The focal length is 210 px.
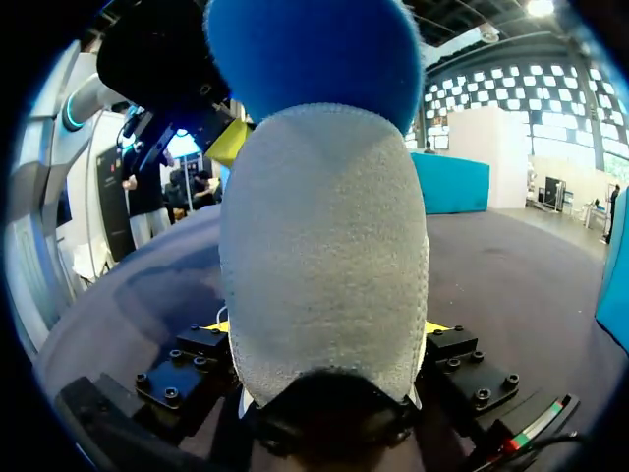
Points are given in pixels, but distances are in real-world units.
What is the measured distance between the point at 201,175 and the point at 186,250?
3913 millimetres

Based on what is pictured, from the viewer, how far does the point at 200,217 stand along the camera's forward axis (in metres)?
0.582

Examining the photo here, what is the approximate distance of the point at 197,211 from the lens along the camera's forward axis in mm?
707

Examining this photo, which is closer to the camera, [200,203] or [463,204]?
[463,204]

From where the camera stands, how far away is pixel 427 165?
15.25 inches

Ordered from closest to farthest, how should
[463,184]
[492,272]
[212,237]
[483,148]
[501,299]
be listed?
[501,299]
[492,272]
[212,237]
[463,184]
[483,148]

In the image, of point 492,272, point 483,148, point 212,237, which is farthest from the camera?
point 483,148

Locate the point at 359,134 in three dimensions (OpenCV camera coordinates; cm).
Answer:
(0.8, -2.9, 5.1)

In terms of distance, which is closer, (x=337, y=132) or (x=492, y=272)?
(x=337, y=132)

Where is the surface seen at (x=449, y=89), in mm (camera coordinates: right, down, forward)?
(3376, -4211, 3839)

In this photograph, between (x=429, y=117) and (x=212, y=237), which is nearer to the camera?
(x=212, y=237)

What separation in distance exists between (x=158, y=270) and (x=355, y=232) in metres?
0.321

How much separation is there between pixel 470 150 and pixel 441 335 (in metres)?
5.630

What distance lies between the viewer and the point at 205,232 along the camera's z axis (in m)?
0.404

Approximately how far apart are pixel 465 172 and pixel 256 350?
55.4 centimetres

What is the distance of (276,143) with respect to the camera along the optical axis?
0.051 metres

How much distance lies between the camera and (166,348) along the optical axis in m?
0.107

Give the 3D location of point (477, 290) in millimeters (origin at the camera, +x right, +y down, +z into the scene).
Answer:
(146, 48, 160)

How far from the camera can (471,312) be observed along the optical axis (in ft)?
0.444

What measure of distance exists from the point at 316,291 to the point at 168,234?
22.02 inches

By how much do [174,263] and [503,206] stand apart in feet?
17.414

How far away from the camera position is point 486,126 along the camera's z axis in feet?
10.366

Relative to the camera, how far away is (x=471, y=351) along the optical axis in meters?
0.061
